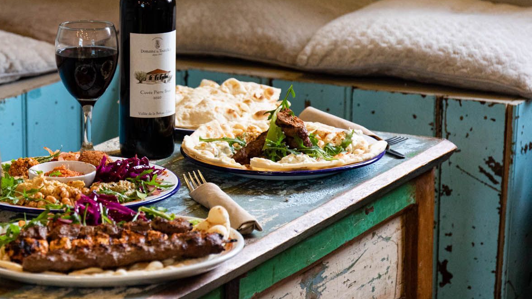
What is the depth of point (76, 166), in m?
2.616
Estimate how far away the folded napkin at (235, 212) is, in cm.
251.9
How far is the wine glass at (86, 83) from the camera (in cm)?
266.6
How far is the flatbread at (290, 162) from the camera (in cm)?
272.7
